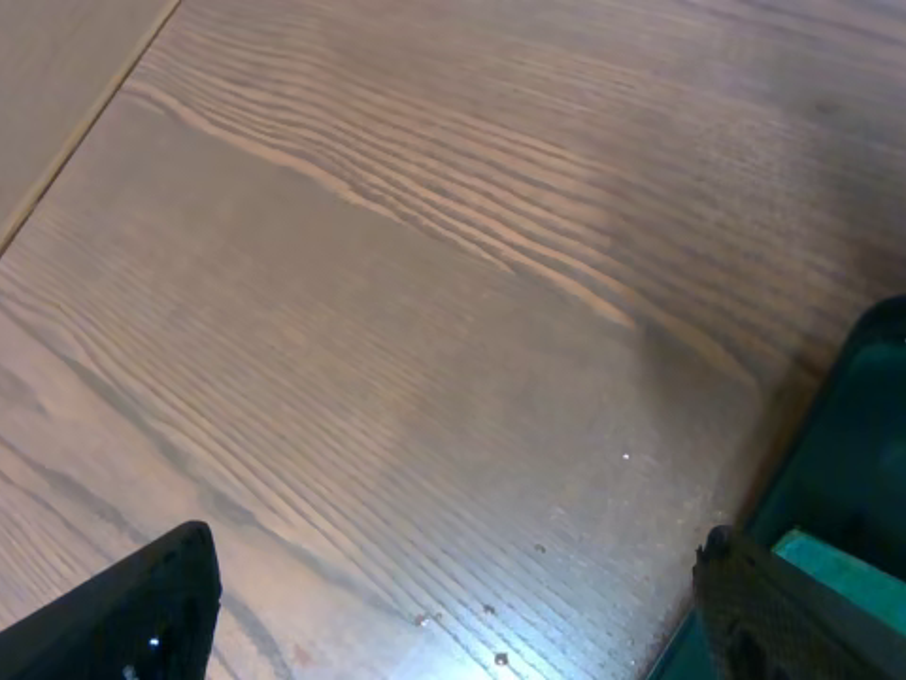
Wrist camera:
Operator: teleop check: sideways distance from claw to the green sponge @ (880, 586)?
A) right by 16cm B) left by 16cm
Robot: A
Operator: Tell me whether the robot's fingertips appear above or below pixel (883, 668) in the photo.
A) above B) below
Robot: A
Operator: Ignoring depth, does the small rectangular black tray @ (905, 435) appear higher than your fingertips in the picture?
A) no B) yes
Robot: B
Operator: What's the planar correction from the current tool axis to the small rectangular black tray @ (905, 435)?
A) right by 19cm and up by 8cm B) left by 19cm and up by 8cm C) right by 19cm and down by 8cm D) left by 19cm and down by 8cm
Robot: C
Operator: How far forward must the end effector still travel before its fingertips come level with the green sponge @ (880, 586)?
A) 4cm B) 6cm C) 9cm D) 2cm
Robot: C
